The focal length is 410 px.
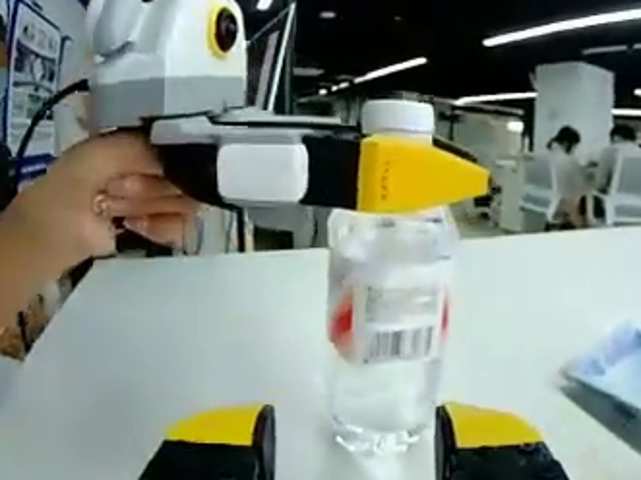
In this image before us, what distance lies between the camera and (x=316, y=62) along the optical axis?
483.0 cm

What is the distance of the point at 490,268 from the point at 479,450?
518 millimetres

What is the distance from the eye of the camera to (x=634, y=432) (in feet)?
0.59

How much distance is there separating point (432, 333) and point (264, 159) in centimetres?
10.3

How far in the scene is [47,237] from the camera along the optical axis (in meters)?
0.18

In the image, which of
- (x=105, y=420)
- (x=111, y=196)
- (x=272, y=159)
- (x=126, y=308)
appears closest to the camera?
(x=272, y=159)

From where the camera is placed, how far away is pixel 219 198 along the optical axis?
0.15 metres

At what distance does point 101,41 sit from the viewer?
0.15m

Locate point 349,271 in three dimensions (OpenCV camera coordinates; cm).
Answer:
(1.2, 1.3, 17.0)

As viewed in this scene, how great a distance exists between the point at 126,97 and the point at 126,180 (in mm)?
40

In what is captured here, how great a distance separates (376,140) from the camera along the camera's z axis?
0.14m

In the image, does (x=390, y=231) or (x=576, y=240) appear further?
(x=576, y=240)

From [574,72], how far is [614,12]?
1.25m

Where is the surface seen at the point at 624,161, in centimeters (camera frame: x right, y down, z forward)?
(194.4, -49.4, 208.9)

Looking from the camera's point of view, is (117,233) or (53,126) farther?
(53,126)

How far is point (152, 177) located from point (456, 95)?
5.09 meters

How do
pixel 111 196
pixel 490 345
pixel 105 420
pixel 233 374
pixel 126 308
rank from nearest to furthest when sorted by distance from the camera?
1. pixel 111 196
2. pixel 105 420
3. pixel 233 374
4. pixel 490 345
5. pixel 126 308

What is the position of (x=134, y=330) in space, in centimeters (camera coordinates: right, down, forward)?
(-17.0, 8.2, 34.3)

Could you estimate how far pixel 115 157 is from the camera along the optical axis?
0.574ft

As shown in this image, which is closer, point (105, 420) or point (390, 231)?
point (390, 231)

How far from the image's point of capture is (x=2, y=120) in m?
1.91

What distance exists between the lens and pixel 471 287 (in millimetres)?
479

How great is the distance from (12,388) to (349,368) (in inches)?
9.75
